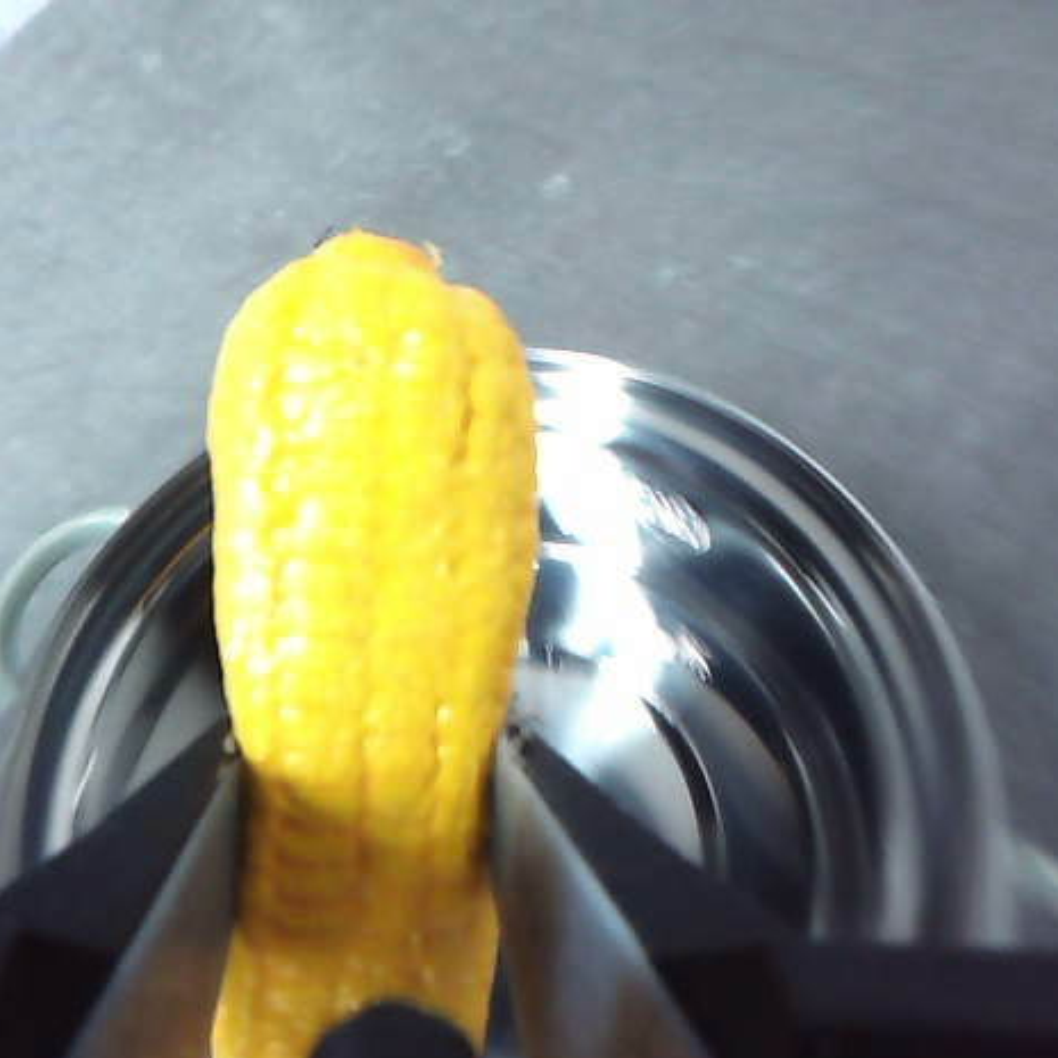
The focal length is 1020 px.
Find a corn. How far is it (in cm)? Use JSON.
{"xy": [374, 397], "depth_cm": 10.8}
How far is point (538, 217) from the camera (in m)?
0.490
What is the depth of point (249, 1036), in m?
0.119
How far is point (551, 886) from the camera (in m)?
0.101
